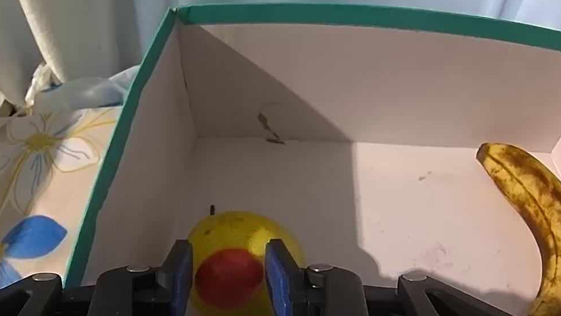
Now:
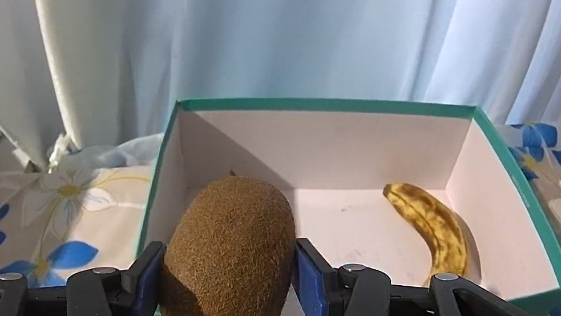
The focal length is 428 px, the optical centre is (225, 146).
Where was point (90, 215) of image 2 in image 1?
[62, 178]
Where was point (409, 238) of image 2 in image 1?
[513, 231]
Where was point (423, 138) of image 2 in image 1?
[540, 81]
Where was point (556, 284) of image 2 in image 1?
out of view
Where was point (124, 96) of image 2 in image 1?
[119, 11]
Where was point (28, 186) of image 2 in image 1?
out of view
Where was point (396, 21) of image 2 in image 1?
out of view
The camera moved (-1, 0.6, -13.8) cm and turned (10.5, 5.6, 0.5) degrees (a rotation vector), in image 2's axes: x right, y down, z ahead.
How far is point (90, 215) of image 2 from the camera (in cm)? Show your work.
In image 1: (62, 178)
Lens distortion: too large to triangulate
Depth ≈ 40.8 cm
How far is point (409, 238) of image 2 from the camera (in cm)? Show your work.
In image 1: (513, 231)
Lens distortion: too large to triangulate
Depth ≈ 37.1 cm
